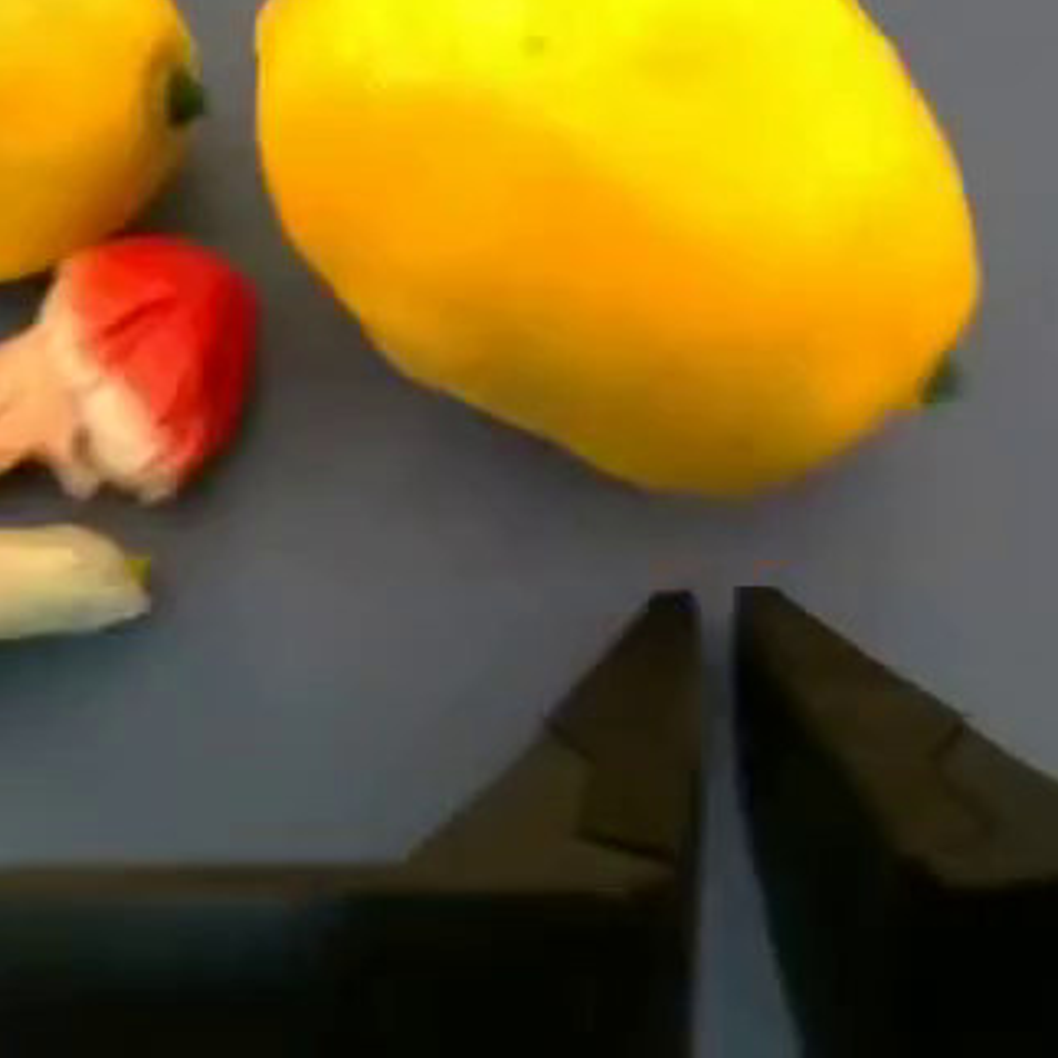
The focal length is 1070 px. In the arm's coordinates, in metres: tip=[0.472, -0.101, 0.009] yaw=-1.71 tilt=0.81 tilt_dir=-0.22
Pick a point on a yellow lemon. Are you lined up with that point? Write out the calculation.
Yellow lemon: at (614, 175)
Where the gripper would land if it went straight down: (687, 664)
Error right in the image: about -0.014 m
Error up in the image: about 0.019 m
Image right, in the arm's axes = (cos(yaw), sin(yaw)) = (cos(-1.71), sin(-1.71)) = (-0.139, -0.990)
Image up, in the arm's axes = (-sin(yaw), cos(yaw)) = (0.990, -0.139)
Move = error right * image right + error up * image up = -0.014 * (-0.139, -0.990) + 0.019 * (0.990, -0.139) = (0.021, 0.011) m
Goal = tip + move = (0.472, -0.101) + (0.021, 0.011) = (0.493, -0.090) m
Distance to move = sqrt(0.021^2 + 0.011^2) = 0.024 m
Lined up (within 0.02 m)? 0.024 >= 0.02, so no
